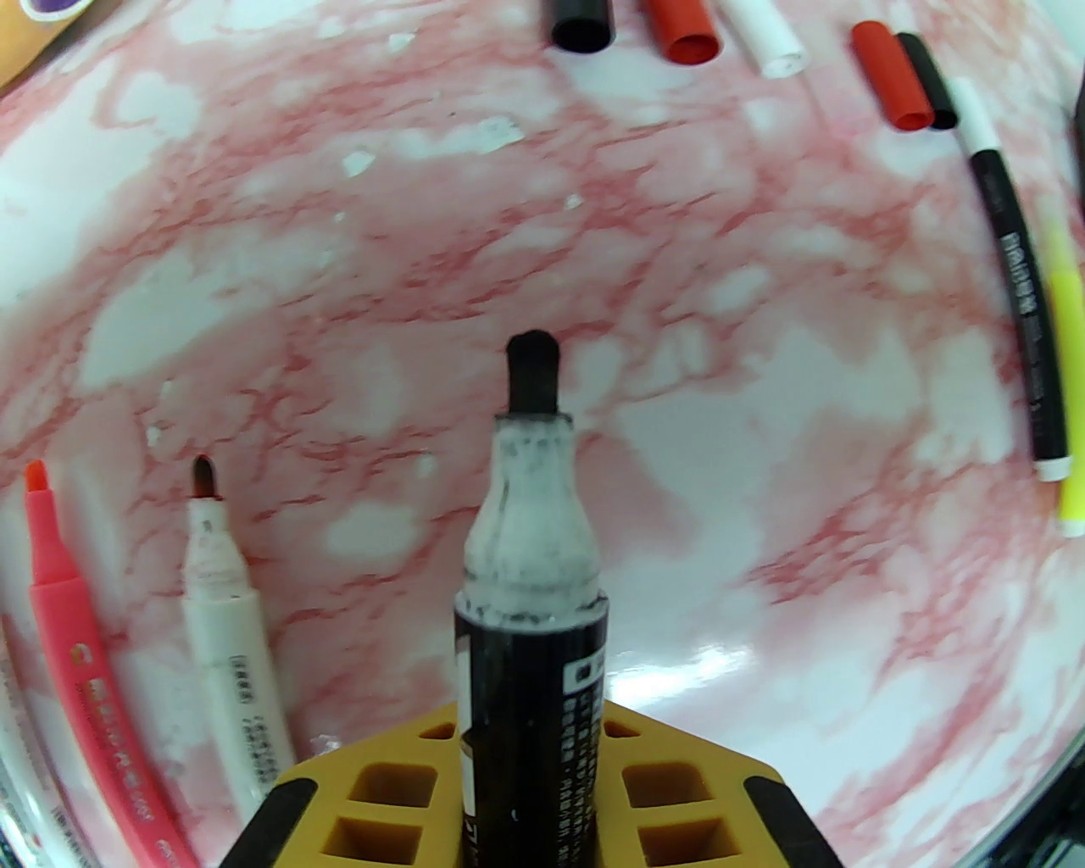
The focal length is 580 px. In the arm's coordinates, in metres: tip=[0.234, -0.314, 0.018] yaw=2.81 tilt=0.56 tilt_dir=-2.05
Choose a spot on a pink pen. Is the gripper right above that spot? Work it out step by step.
Pink pen: pixel (72, 627)
Where the gripper would land: (496, 700)
Gap right in the image ≈ -0.090 m
Gap up in the image ≈ 0.006 m
Image right, in the arm's axes = (cos(yaw), sin(yaw)) = (cos(2.81), sin(2.81)) = (-0.946, 0.326)
Image up, in the arm's axes = (-sin(yaw), cos(yaw)) = (-0.326, -0.946)
Move = gap right × image right + gap up × image up = -0.090 × (-0.946, 0.326) + 0.006 × (-0.326, -0.946) = (0.083, -0.035) m
New position = tip + move = (0.234, -0.314) + (0.083, -0.035) = (0.317, -0.349) m
Distance to move = √(0.083² + (-0.035)²) = 0.090 m
Lined up (within 0.02 m)? 0.090 ≥ 0.02, so no
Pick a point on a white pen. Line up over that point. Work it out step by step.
White pen: pixel (225, 610)
Where the gripper would land: (496, 700)
Gap right in the image ≈ -0.048 m
Gap up in the image ≈ 0.015 m
Image right, in the arm's axes = (cos(yaw), sin(yaw)) = (cos(2.81), sin(2.81)) = (-0.946, 0.326)
Image up, in the arm's axes = (-sin(yaw), cos(yaw)) = (-0.326, -0.946)
Move = gap right × image right + gap up × image up = -0.048 × (-0.946, 0.326) + 0.015 × (-0.326, -0.946) = (0.041, -0.030) m
New position = tip + move = (0.234, -0.314) + (0.041, -0.030) = (0.275, -0.344) m
Distance to move = √(0.041² + (-0.030)²) = 0.051 m
Lined up before moving (within 0.02 m)? 0.051 ≥ 0.02, so no
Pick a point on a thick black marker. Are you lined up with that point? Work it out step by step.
Thick black marker: pixel (530, 551)
Where the gripper would land: (496, 700)
Gap right in the image ≈ -0.001 m
Gap up in the image ≈ 0.033 m
Image right, in the arm's axes = (cos(yaw), sin(yaw)) = (cos(2.81), sin(2.81)) = (-0.946, 0.326)
Image up, in the arm's axes = (-sin(yaw), cos(yaw)) = (-0.326, -0.946)
Move = gap right × image right + gap up × image up = -0.001 × (-0.946, 0.326) + 0.033 × (-0.326, -0.946) = (-0.010, -0.032) m
New position = tip + move = (0.234, -0.314) + (-0.010, -0.032) = (0.224, -0.346) m
Distance to move = √((-0.010)² + (-0.032)²) = 0.034 m
Lined up (within 0.02 m)? 0.034 ≥ 0.02, so no
